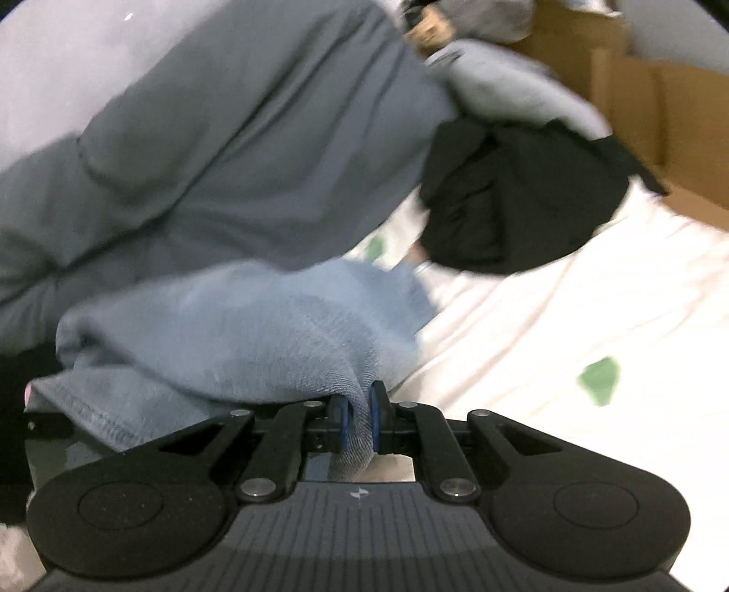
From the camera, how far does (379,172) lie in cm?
43.3

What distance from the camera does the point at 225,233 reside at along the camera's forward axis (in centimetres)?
40.4

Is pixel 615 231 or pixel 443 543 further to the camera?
pixel 615 231

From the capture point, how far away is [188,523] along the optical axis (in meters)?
0.045

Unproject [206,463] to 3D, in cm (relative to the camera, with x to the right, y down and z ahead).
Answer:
(-3.2, 3.1, 6.3)

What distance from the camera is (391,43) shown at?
0.386 metres

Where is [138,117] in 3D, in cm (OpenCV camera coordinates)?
(-28.4, -25.6, 31.4)

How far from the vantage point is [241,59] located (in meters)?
0.331

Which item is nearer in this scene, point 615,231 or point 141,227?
point 615,231

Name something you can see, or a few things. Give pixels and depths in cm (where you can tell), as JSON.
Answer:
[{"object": "cardboard box", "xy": [661, 114]}, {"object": "white sheet", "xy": [570, 328], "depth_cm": 25.3}]

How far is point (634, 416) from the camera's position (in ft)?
0.578

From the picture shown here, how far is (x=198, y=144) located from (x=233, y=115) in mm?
56

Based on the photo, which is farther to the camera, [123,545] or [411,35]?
[411,35]

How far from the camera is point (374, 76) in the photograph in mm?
389

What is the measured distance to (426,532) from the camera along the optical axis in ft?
0.155

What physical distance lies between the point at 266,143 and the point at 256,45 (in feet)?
0.487

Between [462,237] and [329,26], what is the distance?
1.150 feet

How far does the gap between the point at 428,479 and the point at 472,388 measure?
20.4cm
